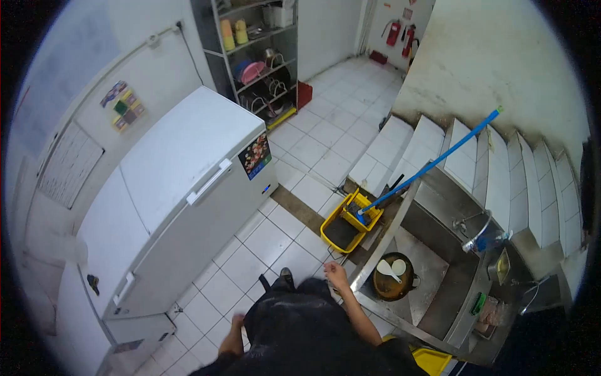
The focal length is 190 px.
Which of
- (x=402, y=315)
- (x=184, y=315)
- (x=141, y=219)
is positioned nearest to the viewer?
(x=141, y=219)

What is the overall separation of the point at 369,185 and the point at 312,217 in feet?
1.765

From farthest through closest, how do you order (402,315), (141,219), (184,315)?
(184,315), (402,315), (141,219)

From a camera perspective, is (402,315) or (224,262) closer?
(402,315)

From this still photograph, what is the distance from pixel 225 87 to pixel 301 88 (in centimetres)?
86.4

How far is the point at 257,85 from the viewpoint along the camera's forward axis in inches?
56.77

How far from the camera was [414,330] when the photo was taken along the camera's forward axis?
56.6 cm

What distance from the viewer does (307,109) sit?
200.4 cm

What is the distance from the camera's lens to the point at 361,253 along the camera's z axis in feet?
4.411

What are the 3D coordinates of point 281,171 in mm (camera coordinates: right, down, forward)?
(-182, -143, 1741)

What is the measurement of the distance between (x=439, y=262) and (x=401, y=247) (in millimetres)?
321

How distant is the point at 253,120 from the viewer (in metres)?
0.855

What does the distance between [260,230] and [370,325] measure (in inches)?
48.83

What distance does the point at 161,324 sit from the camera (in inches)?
43.61

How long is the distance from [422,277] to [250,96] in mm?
1851

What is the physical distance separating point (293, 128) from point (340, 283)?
166.3cm

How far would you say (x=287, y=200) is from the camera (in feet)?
5.381

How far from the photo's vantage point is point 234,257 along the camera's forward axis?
1.431m

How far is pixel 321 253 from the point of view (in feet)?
4.837

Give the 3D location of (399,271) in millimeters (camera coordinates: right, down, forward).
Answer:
(541, 465, 891)

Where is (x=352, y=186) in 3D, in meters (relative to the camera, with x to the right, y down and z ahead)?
(0.400, 0.000, 1.480)

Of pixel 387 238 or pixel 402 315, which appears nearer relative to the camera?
pixel 387 238

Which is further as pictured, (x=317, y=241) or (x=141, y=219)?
(x=317, y=241)
